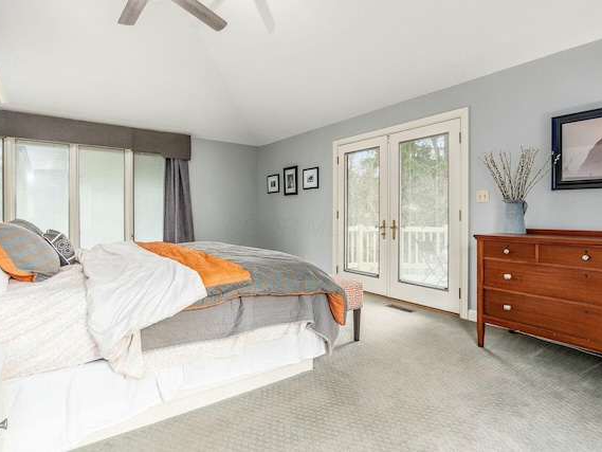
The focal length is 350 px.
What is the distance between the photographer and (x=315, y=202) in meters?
5.06

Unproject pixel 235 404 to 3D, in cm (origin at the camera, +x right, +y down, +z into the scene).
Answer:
(-35, 94, 180)

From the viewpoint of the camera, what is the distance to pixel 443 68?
326 centimetres

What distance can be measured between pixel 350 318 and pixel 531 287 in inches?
56.4

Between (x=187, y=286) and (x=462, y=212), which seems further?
(x=462, y=212)

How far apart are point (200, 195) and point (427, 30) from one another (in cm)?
387

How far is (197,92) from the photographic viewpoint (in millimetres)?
4570

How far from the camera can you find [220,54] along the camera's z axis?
4.08 meters

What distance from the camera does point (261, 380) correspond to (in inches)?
78.4

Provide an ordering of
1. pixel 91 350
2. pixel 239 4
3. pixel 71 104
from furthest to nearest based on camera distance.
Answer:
pixel 71 104
pixel 239 4
pixel 91 350

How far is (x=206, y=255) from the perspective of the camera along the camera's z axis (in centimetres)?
223

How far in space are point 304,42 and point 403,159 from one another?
1629 millimetres

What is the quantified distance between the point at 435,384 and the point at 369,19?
9.58ft

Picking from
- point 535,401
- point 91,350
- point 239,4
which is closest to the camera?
point 91,350

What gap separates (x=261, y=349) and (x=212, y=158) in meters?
4.28

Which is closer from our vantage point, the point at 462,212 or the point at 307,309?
the point at 307,309

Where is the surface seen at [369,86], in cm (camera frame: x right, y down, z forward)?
(75, -152, 379)

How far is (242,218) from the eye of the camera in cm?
596

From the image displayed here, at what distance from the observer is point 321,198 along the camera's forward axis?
4.97 meters

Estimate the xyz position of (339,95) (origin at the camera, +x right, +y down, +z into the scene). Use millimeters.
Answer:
(448, -1547, 4122)

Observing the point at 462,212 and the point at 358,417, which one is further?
the point at 462,212

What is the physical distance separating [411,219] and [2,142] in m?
4.84

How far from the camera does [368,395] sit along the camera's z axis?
190 cm
